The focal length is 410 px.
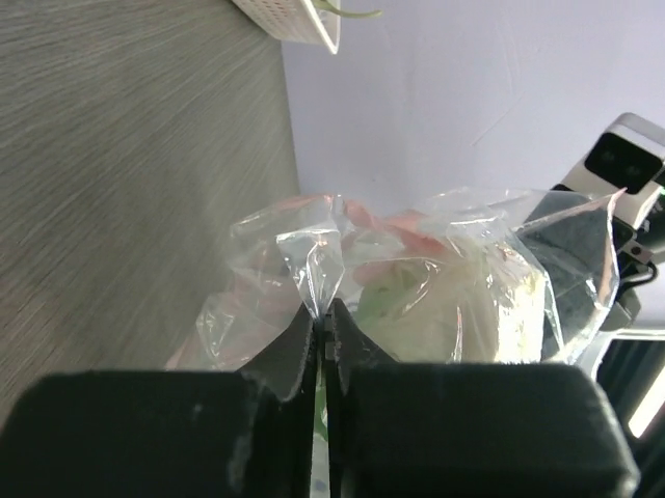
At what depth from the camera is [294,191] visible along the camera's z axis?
69.0 centimetres

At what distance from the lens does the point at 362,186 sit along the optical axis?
2.496 ft

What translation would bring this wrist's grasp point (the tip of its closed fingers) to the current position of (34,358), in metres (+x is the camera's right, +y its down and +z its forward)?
(-0.127, 0.029, 0.027)

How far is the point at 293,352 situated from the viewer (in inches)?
3.60

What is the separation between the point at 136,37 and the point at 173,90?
1.84 inches

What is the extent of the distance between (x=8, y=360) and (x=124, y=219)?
9.7 centimetres

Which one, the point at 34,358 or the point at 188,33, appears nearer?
the point at 34,358

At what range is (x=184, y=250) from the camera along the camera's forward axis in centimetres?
30.9

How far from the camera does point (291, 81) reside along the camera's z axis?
660 mm

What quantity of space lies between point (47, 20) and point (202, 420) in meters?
0.226

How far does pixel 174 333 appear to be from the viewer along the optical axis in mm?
294

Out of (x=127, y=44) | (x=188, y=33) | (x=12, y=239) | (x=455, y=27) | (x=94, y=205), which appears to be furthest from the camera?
(x=455, y=27)

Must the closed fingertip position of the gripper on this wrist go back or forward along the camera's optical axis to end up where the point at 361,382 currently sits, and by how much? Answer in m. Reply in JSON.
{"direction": "back", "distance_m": 0.114}

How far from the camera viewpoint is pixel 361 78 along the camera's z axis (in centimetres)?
65.1

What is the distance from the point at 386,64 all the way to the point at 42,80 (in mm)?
550

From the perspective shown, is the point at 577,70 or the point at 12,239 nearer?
the point at 12,239

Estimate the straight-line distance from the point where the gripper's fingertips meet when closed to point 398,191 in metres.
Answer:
0.638

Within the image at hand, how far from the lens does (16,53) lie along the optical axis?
16.7 centimetres

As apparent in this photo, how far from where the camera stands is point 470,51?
615 millimetres

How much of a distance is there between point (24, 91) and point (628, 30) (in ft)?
2.342

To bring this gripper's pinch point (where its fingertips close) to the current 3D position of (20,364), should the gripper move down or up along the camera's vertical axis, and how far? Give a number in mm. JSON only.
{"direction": "down", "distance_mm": 29}

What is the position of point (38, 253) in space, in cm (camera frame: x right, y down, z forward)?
(-13.0, 0.1, 17.8)

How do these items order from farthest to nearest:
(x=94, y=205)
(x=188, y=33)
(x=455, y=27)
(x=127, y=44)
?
(x=455, y=27) > (x=188, y=33) > (x=127, y=44) > (x=94, y=205)

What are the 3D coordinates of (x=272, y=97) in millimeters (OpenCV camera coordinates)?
(-83, -211, 555)

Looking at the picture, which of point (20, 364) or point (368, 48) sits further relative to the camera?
point (368, 48)

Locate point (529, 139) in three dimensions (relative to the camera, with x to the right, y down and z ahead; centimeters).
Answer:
(32.5, -18.6, 67.2)

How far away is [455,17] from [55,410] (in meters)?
0.693
